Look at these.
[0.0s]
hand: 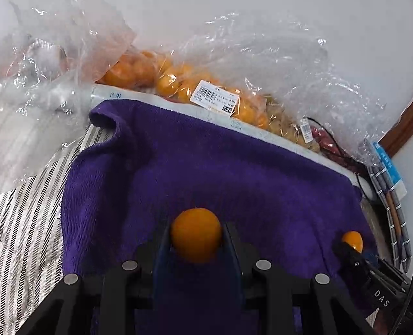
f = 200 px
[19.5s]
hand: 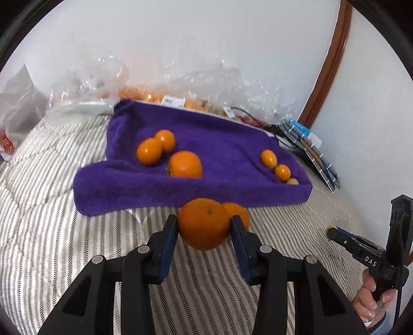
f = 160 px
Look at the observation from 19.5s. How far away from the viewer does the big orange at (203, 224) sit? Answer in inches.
It's 4.1 inches away.
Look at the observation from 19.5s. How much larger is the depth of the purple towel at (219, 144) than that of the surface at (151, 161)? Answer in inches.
It's 4.7 inches deeper.
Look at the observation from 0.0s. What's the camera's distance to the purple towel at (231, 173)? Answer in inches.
That's 8.1 inches.
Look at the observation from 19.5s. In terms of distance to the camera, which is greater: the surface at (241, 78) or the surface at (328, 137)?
That would be the surface at (328, 137).
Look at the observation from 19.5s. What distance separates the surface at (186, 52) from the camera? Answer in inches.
Roughly 13.6 inches from the viewpoint.
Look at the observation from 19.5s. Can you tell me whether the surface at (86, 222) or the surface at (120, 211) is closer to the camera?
The surface at (86, 222) is closer.
